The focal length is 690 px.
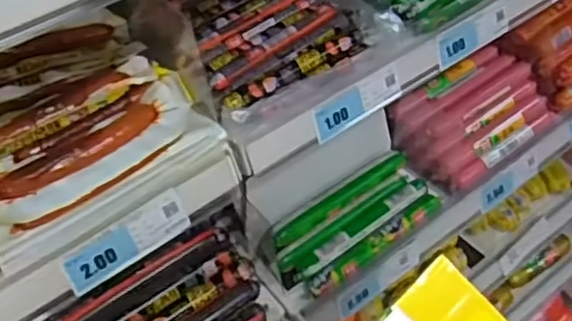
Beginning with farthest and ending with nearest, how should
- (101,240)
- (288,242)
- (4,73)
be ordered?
1. (288,242)
2. (4,73)
3. (101,240)

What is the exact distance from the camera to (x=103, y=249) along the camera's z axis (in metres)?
0.534

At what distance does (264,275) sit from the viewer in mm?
727

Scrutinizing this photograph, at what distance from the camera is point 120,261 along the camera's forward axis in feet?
1.791

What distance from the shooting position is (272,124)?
58.6cm

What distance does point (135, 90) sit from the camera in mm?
585

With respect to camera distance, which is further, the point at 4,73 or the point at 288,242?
the point at 288,242

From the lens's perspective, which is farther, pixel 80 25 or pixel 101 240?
pixel 80 25

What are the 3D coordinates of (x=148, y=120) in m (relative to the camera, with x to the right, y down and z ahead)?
(-0.110, -0.034, 0.558)

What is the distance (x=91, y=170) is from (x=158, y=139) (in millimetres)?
56

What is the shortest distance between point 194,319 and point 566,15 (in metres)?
0.589

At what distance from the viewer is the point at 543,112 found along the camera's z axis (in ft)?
2.736

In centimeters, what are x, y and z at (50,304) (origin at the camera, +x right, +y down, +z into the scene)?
(-17.4, 10.5, 53.1)

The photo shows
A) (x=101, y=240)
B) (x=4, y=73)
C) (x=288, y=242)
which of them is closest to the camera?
(x=101, y=240)

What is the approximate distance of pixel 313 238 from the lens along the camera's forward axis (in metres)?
0.718

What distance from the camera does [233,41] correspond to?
629 millimetres

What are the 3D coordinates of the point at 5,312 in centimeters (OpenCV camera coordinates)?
(-19.9, 10.6, 51.0)

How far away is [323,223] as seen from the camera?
72.7 cm

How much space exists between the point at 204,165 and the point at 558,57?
517 mm

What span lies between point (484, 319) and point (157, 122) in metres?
0.287

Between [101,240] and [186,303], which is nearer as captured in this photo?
[101,240]

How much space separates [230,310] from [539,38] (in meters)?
0.504

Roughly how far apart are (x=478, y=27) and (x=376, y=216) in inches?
8.89
